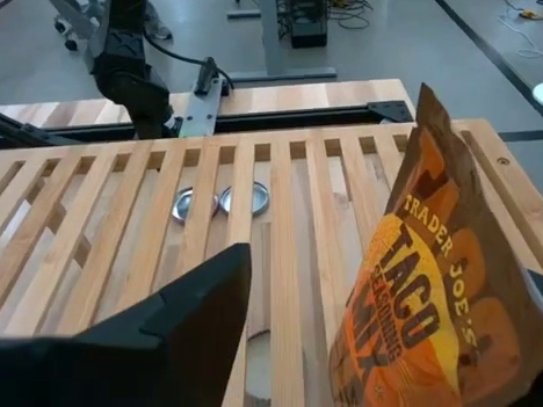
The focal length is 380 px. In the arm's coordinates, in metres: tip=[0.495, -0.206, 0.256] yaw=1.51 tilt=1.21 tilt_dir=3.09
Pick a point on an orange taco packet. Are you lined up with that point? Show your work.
Orange taco packet: at (441, 278)
Spot straight below the gripper: (336, 383)
Gap right in the picture: about 0.017 m
Gap up in the picture: about -0.020 m, ignoring height (the point only appears above the landing spot because of the viewpoint)
Picture right, in the arm's axes = (cos(yaw), sin(yaw)) = (cos(1.51), sin(1.51)) = (0.061, 0.998)
Picture up, in the arm's axes = (-sin(yaw), cos(yaw)) = (-0.998, 0.061)
Move = gap right * picture right + gap up * picture up = 0.017 * (0.061, 0.998) + (-0.020) * (-0.998, 0.061) = (0.021, 0.016) m
New position = tip + move = (0.495, -0.206) + (0.021, 0.016) = (0.516, -0.190) m
Distance to move = sqrt(0.021^2 + 0.016^2) = 0.026 m
Lined up (within 0.02 m)? 0.026 >= 0.02, so no
